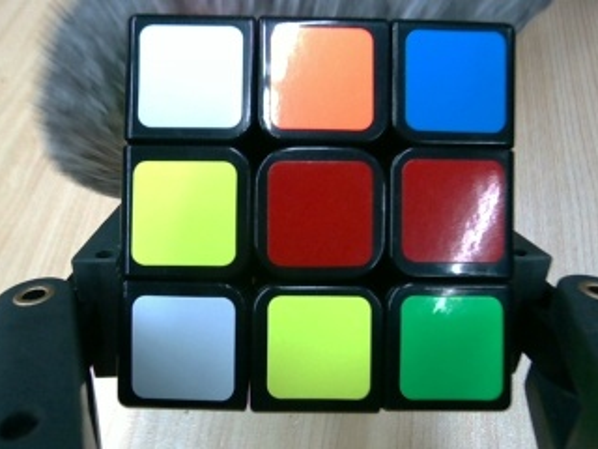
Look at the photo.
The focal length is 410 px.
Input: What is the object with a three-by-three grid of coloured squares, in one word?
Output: Cube
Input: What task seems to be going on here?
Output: The gripper seems to be holding or handling a puzzle, perhaps to solve it.
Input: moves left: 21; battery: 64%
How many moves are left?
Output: 21 moves
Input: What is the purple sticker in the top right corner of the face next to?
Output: The top right sticker is blue, not purple, and it is next to an orange one.
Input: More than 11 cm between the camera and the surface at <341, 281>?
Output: no
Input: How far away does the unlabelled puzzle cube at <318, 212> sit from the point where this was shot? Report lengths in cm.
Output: 6.7
